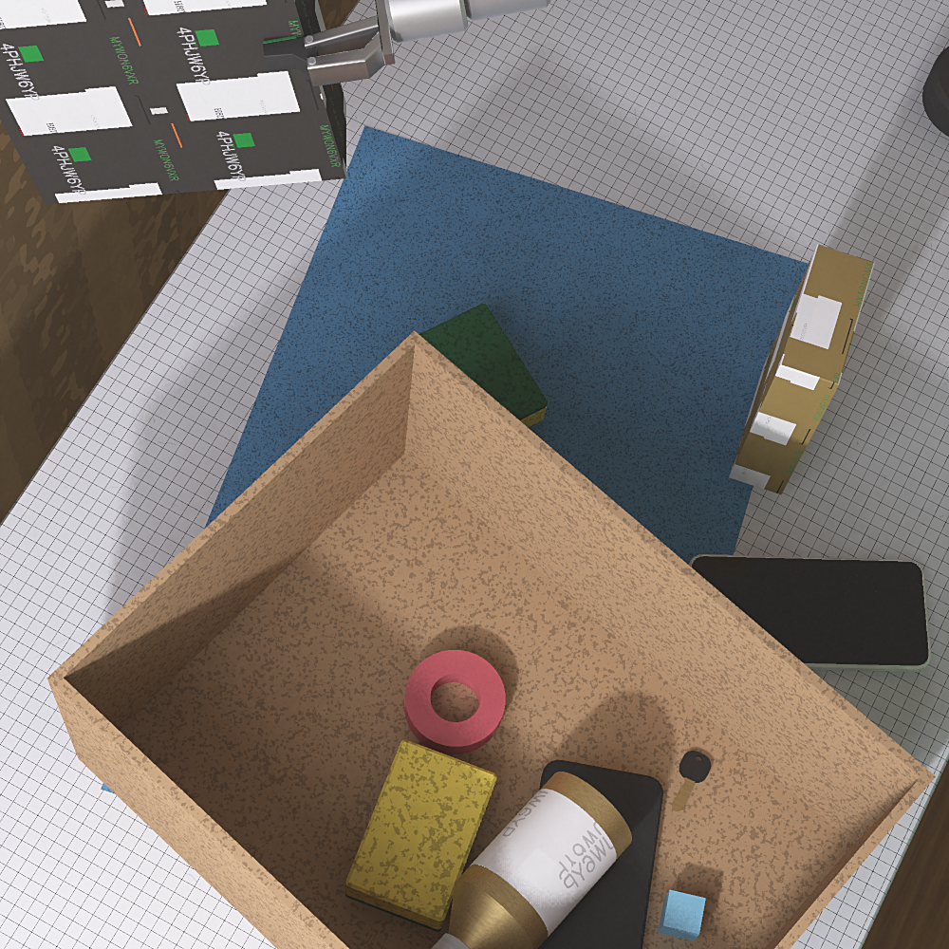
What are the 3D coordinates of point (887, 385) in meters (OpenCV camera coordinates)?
(0.286, -0.061, 1.499)

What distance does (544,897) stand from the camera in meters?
1.271

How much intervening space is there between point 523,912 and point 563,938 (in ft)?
0.237

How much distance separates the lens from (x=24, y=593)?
140.0cm

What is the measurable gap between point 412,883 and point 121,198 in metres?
0.807

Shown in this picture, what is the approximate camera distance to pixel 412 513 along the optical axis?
56.50 inches

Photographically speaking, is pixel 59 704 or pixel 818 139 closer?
pixel 59 704

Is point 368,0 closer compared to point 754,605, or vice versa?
point 754,605

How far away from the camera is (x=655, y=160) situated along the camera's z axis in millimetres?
1557

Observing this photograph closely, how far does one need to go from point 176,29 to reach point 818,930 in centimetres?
67.0

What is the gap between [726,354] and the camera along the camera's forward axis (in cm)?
150.0

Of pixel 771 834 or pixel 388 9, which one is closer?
pixel 388 9

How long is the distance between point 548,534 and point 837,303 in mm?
229

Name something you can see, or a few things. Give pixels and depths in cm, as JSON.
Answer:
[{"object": "box", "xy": [802, 368], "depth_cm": 130.1}]

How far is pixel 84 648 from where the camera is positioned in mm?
1211

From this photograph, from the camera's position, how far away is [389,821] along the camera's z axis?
1319 mm

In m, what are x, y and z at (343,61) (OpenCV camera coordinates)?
(-0.074, -0.231, 1.212)

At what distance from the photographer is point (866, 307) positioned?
1.522 m
